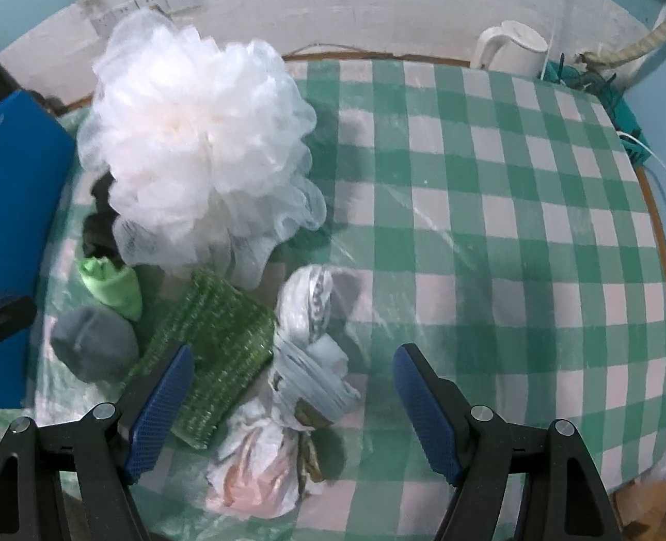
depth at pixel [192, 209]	5.3 inches
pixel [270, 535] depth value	5.5 inches
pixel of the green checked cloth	[486, 240]
